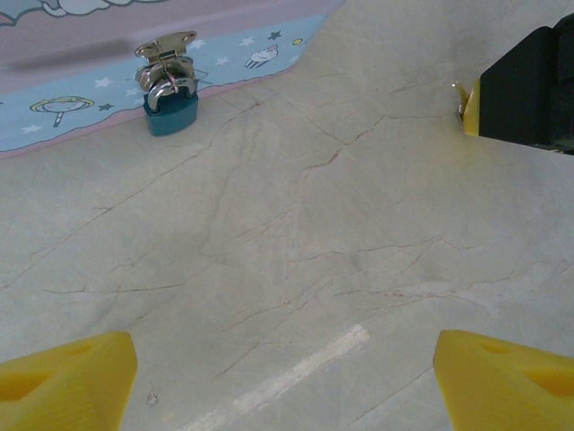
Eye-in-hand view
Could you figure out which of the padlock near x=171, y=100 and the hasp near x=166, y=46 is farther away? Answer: padlock
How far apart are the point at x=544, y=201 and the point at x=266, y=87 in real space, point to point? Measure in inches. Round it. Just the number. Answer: 9
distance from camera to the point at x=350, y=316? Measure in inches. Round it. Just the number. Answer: 8
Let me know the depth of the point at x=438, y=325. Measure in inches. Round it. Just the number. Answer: 9
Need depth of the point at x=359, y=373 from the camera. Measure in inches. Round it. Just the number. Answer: 8
